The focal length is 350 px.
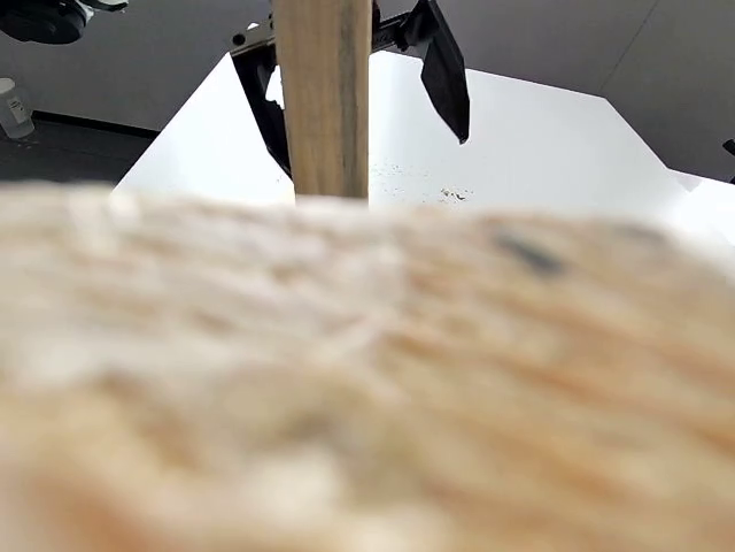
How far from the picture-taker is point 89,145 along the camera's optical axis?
1.400m

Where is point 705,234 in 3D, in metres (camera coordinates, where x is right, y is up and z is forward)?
(0.423, 0.075, 0.424)

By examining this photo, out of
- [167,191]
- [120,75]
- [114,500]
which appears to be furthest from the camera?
[120,75]

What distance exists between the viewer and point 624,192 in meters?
0.459

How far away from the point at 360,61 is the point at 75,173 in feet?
5.279

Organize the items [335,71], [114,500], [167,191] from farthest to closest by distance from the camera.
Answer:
[167,191] > [335,71] > [114,500]

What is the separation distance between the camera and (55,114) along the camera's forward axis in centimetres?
140.8

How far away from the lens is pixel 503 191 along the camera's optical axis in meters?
0.428

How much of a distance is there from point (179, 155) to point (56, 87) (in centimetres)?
149.2

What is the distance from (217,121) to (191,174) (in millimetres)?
112

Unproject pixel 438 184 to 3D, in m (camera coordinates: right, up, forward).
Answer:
(0.093, 0.133, 0.420)

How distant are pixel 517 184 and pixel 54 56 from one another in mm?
1683

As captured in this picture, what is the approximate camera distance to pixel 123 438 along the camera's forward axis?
11.5 cm

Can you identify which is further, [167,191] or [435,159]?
[435,159]

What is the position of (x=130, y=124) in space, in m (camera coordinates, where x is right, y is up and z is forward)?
(-0.930, 0.686, 1.403)

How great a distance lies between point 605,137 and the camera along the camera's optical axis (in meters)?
0.558

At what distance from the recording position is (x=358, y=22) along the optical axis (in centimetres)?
13.8

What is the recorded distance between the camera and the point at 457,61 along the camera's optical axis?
0.187m

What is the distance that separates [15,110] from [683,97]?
2438 mm

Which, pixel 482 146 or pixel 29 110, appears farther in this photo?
pixel 29 110

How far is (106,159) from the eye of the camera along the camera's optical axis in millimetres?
1357

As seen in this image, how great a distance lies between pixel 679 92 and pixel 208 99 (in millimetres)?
1429

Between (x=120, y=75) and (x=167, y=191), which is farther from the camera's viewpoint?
(x=120, y=75)
